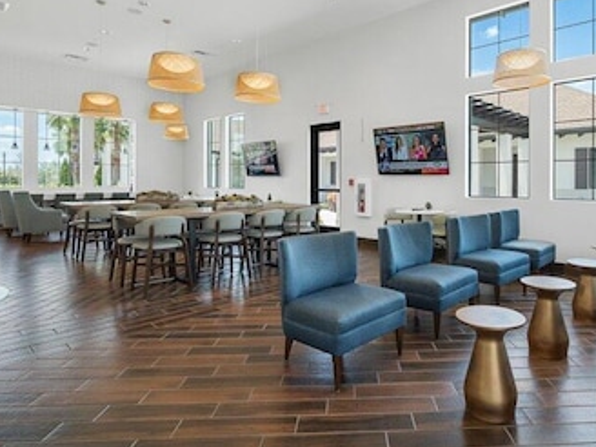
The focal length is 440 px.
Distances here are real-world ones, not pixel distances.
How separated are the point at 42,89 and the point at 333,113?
7385 mm

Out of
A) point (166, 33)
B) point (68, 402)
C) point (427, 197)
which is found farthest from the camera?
point (166, 33)

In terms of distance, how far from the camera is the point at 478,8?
5.99 meters

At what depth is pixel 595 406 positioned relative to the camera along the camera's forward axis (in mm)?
2311

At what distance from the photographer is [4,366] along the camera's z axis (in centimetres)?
340

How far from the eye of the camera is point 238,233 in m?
6.09

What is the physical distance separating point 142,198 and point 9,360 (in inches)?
227

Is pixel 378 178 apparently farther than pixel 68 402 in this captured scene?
Yes

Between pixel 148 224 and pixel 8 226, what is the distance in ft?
22.6

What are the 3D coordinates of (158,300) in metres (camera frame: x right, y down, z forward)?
(-1.34, 0.75, 4.87)

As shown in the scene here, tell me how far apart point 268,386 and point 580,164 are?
15.9 ft

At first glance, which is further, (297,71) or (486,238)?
(297,71)

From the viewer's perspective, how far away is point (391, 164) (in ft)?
24.7

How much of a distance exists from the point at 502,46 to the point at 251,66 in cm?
650

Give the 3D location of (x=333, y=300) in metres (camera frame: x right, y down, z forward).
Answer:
(0.27, 0.50, 2.94)

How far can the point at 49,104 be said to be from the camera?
37.9 feet

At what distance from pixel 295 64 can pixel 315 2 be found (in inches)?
100.0

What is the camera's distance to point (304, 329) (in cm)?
291

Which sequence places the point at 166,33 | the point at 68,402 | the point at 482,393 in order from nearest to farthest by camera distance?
the point at 482,393
the point at 68,402
the point at 166,33

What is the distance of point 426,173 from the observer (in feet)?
23.0

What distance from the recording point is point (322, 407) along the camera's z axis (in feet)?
8.33

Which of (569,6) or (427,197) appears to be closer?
(569,6)

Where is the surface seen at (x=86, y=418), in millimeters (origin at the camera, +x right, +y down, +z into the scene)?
(-1061, 1003, 2632)
